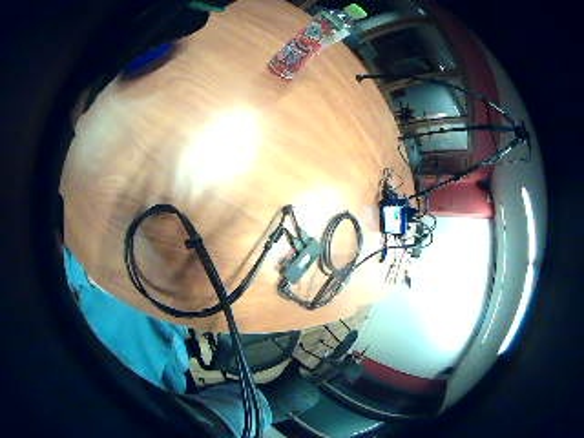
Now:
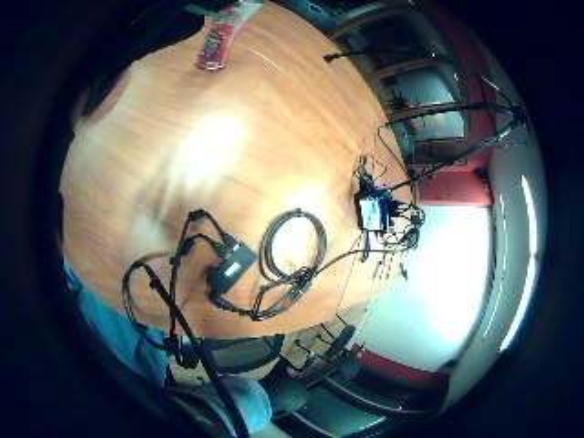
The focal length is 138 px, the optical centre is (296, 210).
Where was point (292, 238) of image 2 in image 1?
[341, 236]
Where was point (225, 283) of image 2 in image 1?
[296, 274]
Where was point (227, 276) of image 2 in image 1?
[299, 267]
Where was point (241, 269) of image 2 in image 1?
[310, 261]
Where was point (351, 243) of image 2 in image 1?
[375, 245]
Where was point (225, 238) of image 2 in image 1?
[300, 232]
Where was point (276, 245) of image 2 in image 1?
[333, 241]
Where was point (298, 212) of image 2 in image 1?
[347, 214]
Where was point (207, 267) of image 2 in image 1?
[281, 259]
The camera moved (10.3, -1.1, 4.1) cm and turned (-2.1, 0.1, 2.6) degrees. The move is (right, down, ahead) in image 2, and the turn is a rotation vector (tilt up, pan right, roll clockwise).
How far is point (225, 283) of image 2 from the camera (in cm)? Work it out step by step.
In image 1: (296, 274)
Lens distortion: too large to triangulate
Depth by eye ≈ 16.3 cm
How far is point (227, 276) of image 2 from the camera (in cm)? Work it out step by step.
In image 1: (299, 267)
Lens distortion: too large to triangulate
Depth by eye ≈ 16.5 cm
